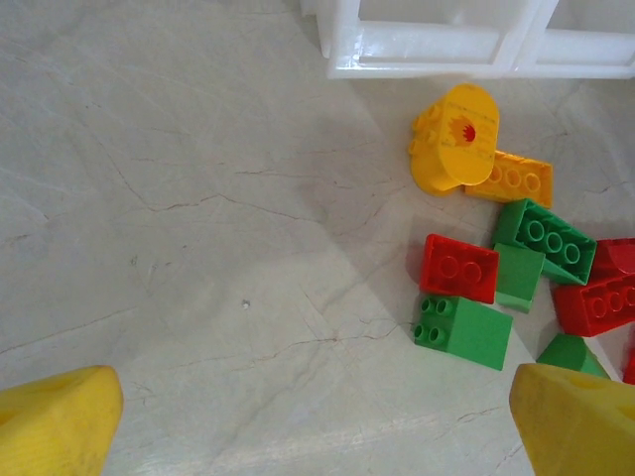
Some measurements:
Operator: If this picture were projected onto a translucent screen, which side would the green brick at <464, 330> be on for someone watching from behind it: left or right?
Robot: left
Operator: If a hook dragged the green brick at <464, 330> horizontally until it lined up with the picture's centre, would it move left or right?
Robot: left
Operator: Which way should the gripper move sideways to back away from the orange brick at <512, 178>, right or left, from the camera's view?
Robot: left
